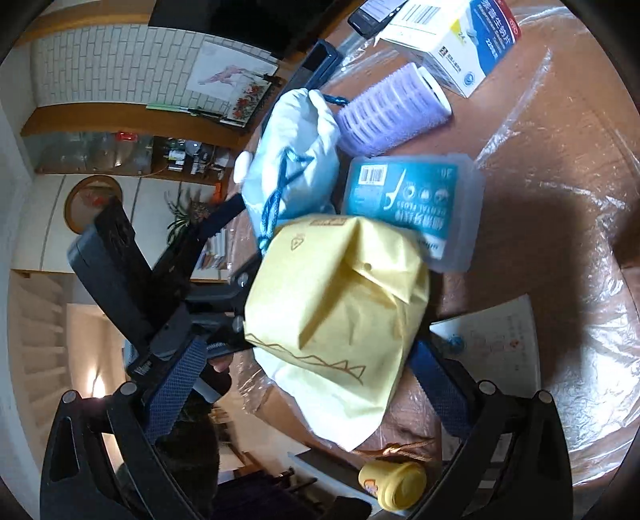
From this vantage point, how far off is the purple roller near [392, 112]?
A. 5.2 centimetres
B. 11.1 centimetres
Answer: B
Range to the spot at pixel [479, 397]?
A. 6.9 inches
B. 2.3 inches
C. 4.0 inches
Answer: B
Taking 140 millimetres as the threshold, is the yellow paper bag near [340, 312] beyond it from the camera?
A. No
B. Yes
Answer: A
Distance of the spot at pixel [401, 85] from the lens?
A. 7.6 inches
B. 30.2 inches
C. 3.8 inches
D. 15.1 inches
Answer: C
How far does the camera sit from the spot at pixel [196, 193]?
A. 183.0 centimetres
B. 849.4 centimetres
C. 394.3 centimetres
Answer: A
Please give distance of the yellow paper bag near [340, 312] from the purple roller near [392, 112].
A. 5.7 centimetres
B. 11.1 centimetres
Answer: B
